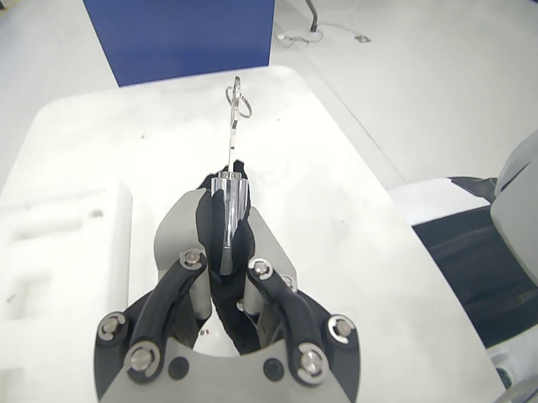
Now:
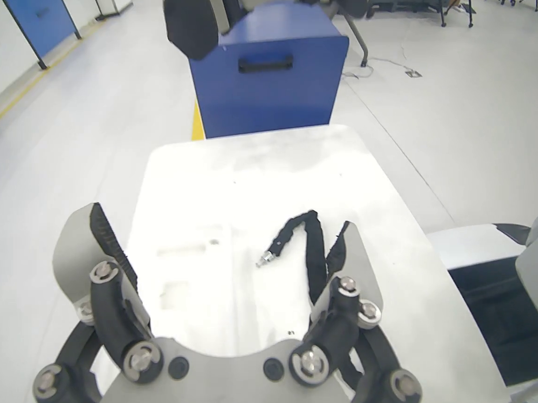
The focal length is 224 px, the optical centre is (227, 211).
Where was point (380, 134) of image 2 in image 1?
[331, 99]
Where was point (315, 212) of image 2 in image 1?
[241, 163]
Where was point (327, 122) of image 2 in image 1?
[266, 63]
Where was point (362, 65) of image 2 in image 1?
[312, 30]
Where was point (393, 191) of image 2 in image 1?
[341, 135]
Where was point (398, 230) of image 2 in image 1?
[348, 180]
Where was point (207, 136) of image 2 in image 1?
[121, 89]
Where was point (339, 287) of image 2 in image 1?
on the gripper
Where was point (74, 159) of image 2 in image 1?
out of view
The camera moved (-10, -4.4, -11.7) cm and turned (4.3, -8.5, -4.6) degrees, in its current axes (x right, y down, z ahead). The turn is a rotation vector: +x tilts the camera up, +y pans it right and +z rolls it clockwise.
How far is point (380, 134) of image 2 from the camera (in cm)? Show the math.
Match in image 1: (331, 99)
Lens distortion: small
Without the rotation = (331, 99) rotated by (-4.3, 8.5, 4.6) degrees = (379, 121)
Shift in y = 121 - 134 = -13 px
Pixels from centre = 121 - 211 = -90 px
Depth = (focal length × move down - pixels from centre × move ahead) / shift = (224 × (-4.4) - (-90) × (-11.7)) / (-13) = (-985.6 - 1053) / (-13) = -2038.6 / (-13) = 156.8 cm
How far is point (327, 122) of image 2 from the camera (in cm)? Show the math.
Match in image 1: (266, 63)
Lens distortion: small
Without the rotation = (266, 63) rotated by (-4.3, 8.5, 4.6) degrees = (310, 86)
Shift in y = 86 - 122 = -36 px
Pixels from centre = 86 - 211 = -125 px
Depth = (focal length × move down - pixels from centre × move ahead) / shift = (224 × (-4.4) - (-125) × (-11.7)) / (-36) = (-985.6 - 1462.5) / (-36) = -2448.1 / (-36) = 68.0 cm
